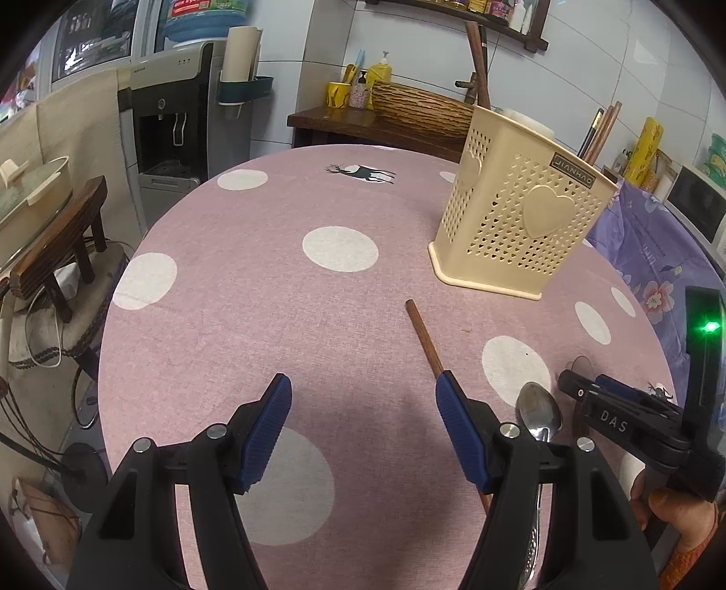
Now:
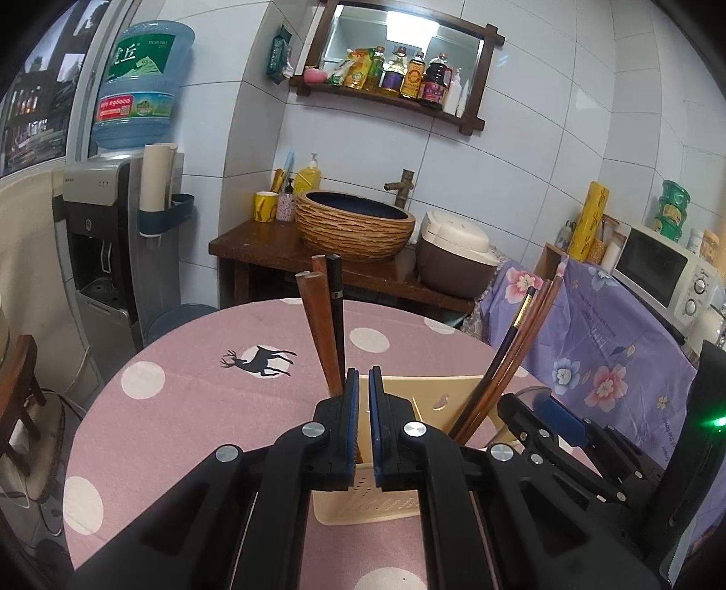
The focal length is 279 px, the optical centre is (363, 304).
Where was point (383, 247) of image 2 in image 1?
[458, 127]
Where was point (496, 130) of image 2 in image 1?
[558, 52]
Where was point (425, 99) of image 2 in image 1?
[492, 14]
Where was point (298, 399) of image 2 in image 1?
[403, 196]
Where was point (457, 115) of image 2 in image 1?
[522, 32]
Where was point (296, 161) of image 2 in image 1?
[367, 59]
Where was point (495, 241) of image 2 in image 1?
hidden
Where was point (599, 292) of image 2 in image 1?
[651, 214]
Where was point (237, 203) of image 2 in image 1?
[312, 89]
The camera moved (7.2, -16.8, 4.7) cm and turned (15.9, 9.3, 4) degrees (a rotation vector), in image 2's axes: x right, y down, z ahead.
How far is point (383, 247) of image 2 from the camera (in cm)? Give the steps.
Match in image 1: (458, 127)
Lens distortion: too large to triangulate
Depth by eye ≈ 77.9 cm
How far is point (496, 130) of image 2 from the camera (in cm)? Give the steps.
Match in image 1: (558, 52)
Lens distortion: too large to triangulate
Depth by eye ≈ 90.1 cm
